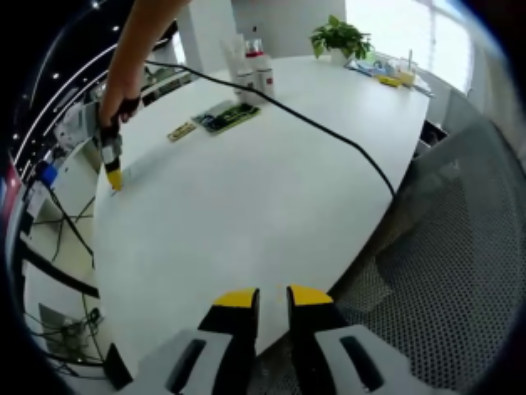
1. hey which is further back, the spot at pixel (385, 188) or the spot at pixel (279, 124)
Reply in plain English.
The spot at pixel (279, 124), I'd say.
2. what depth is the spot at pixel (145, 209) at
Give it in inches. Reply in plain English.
About 8.1in.
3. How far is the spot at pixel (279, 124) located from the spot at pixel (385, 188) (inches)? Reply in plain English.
~8.2in
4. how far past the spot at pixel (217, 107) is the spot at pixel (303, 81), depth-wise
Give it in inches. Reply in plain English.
3.6in more distance.
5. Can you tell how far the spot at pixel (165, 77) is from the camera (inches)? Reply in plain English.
Roughly 95.4in.
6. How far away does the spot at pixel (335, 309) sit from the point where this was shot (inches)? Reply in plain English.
I'd say 2.8in.
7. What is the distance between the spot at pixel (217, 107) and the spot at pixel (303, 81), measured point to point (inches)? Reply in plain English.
Around 12.3in, point to point.
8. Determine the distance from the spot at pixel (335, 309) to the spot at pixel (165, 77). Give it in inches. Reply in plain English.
approx 172.5in
